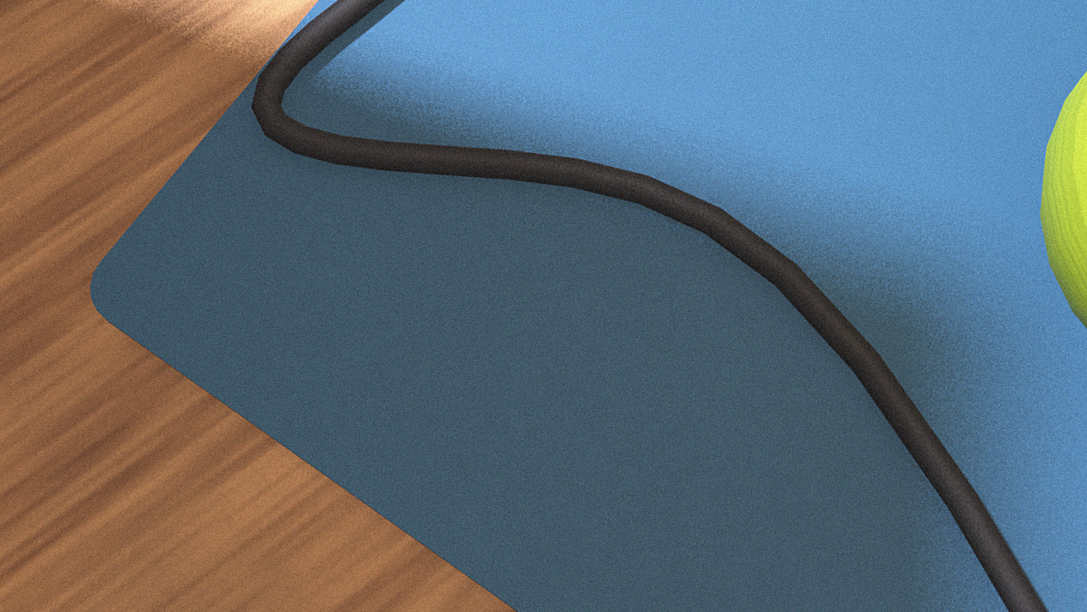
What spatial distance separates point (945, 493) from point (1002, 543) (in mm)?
14

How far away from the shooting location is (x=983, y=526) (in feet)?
1.00

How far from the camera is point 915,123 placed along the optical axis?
336mm

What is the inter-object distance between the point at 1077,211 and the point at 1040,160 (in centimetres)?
5.4

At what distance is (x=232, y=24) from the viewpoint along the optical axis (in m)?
0.34

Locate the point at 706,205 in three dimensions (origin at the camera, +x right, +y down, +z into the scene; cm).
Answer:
(3.3, -2.0, 32.4)

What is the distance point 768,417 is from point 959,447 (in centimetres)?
3.8

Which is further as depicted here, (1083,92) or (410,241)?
(410,241)

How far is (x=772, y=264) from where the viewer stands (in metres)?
0.32

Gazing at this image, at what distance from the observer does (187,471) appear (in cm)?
31.3

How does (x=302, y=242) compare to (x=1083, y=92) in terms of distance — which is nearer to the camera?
(x=1083, y=92)

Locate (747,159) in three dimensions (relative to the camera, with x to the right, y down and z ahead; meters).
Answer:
(0.042, -0.030, 0.333)

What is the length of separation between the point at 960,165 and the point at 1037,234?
0.070 ft

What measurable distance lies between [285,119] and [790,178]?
0.345 ft

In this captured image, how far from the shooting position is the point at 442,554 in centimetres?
30.7

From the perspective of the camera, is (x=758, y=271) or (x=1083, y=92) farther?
(x=758, y=271)

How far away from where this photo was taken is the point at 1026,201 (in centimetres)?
33.1

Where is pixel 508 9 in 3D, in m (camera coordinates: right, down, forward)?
(-0.007, -0.064, 0.343)

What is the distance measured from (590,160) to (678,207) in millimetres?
22

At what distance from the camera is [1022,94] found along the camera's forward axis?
338 millimetres

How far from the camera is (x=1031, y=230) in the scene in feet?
1.08
